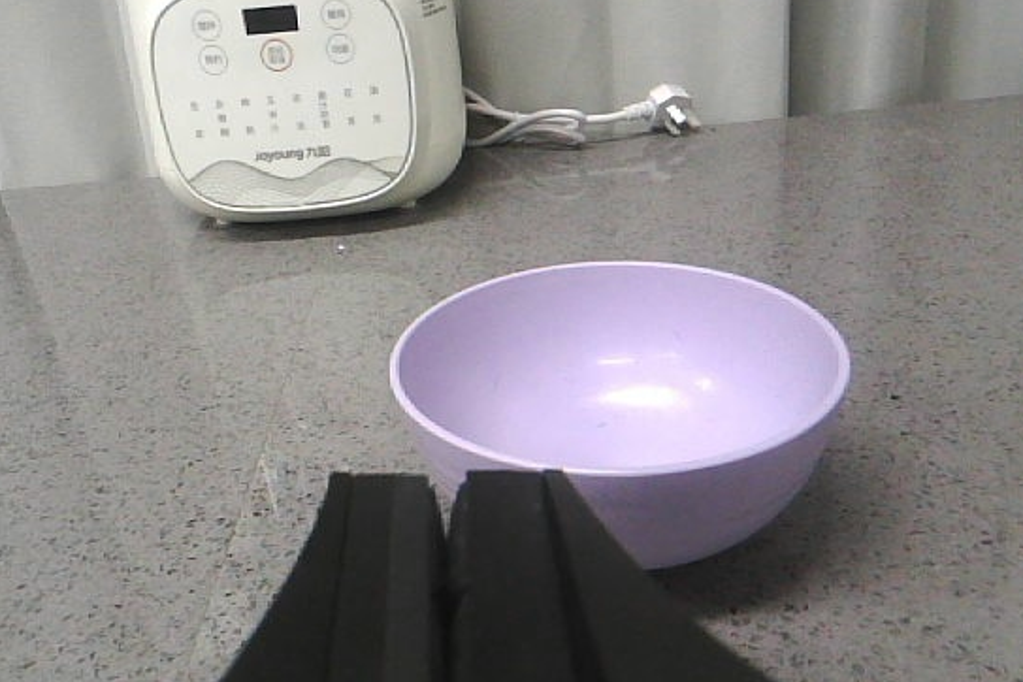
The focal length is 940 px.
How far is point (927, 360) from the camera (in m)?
0.374
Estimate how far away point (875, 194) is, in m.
0.555
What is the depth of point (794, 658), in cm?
24.3
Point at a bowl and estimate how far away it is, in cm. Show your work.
Pixel: (679, 387)
Opposite edges: (424, 313), (812, 468)
Size in pixels = √((812 - 424)² + (468 - 313)²) = 418 px
Actual size ≈ 13.2 cm
Distance = focal length · actual size / size in pixels = 940 · 13.2 / 418 = 29.7 cm
